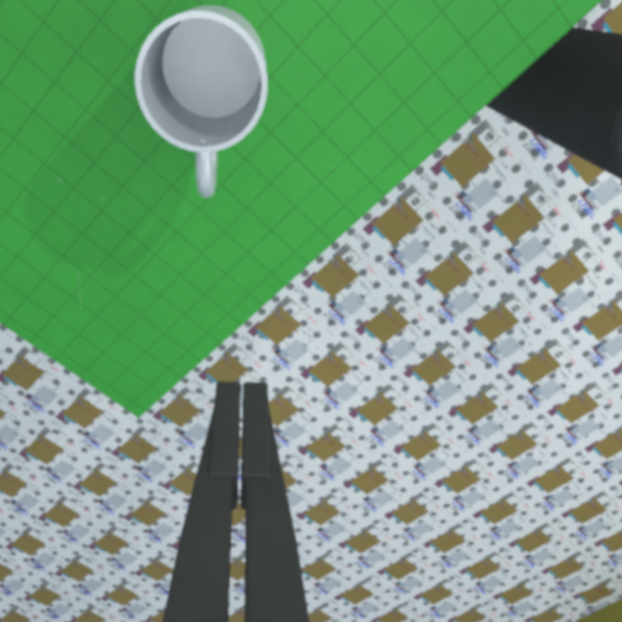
The approach-axis offset between the TCP and the mug is 270 mm.
The approach-axis offset between the TCP and point x=194, y=21 is 270 mm.
The approach-axis offset between the TCP and point x=160, y=317 is 277 mm.
The approach-axis offset between the TCP and point x=315, y=28 is 273 mm.
